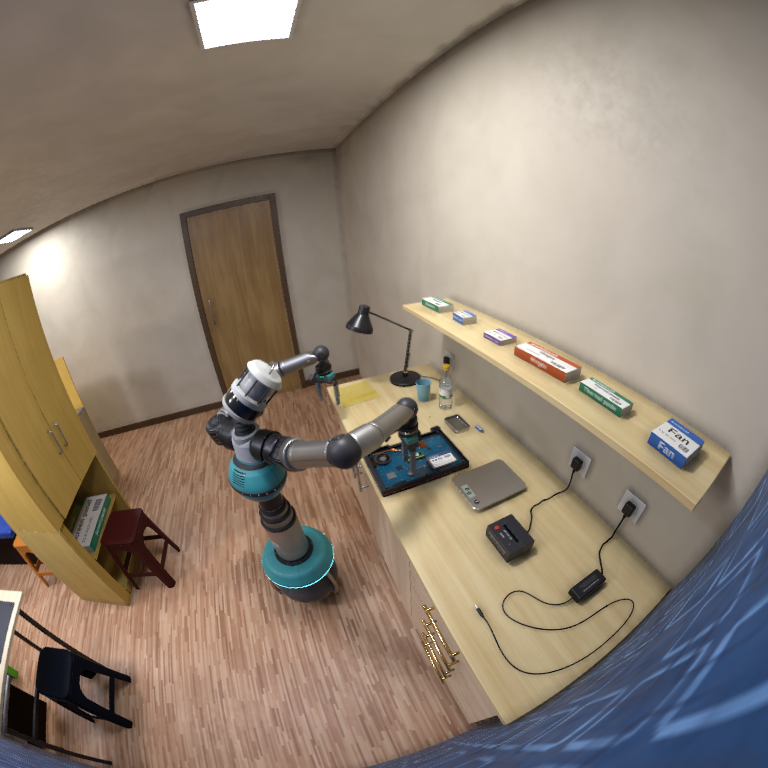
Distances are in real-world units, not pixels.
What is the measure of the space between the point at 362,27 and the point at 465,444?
1665 mm

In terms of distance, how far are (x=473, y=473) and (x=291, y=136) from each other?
264.3cm

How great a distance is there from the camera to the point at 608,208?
0.61 meters

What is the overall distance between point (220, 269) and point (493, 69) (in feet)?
9.26

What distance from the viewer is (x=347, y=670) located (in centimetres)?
114.1

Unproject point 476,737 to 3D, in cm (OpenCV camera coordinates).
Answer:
(23.7, 90.6, 47.0)

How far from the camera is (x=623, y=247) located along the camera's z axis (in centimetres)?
61.7

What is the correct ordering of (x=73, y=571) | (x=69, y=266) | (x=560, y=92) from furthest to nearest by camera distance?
(x=69, y=266), (x=73, y=571), (x=560, y=92)

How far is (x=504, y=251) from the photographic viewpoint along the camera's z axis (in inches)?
41.76

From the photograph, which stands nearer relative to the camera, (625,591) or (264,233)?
(625,591)

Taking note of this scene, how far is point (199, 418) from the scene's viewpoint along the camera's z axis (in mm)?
3209

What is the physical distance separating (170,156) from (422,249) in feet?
6.62

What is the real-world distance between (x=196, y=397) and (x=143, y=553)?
7.093 feet

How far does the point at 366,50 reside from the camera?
0.85 m

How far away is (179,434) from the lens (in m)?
2.96

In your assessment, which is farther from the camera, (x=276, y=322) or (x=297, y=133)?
(x=276, y=322)

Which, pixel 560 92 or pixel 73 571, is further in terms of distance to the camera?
pixel 73 571

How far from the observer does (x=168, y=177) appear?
218.9 cm

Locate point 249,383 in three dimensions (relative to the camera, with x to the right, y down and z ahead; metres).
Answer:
(-0.410, -0.002, 0.951)

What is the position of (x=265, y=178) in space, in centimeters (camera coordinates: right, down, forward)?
(-111.4, -193.1, 255.3)

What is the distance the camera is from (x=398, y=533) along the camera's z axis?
36.69 inches

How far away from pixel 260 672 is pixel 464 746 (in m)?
1.21

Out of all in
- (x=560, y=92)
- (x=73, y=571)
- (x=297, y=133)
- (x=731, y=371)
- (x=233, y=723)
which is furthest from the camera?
(x=297, y=133)
